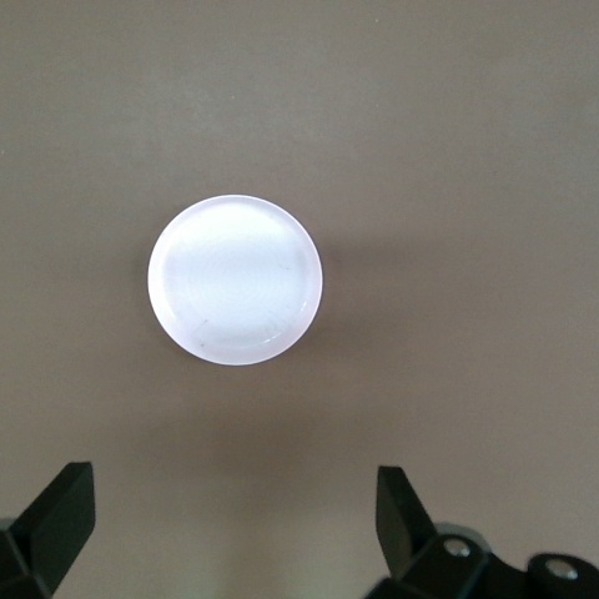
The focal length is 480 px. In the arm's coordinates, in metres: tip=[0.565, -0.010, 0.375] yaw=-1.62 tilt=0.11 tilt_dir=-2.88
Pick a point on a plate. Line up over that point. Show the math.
Plate: pixel (236, 280)
Going straight down, the gripper lands at: (246, 282)
Gap right in the image ≈ -0.011 m
Gap up in the image ≈ 0.002 m
Image right, in the arm's axes = (cos(yaw), sin(yaw)) = (cos(-1.62), sin(-1.62)) = (-0.049, -0.999)
Image up, in the arm's axes = (-sin(yaw), cos(yaw)) = (0.999, -0.049)
Move = gap right × image right + gap up × image up = -0.011 × (-0.049, -0.999) + 0.002 × (0.999, -0.049) = (0.003, 0.011) m
Goal = tip + move = (0.565, -0.010) + (0.003, 0.011) = (0.568, 0.001) m
Distance to move = √(0.003² + 0.011²) = 0.011 m
Lined up before moving (within 0.02 m)? 0.011 < 0.02, so yes
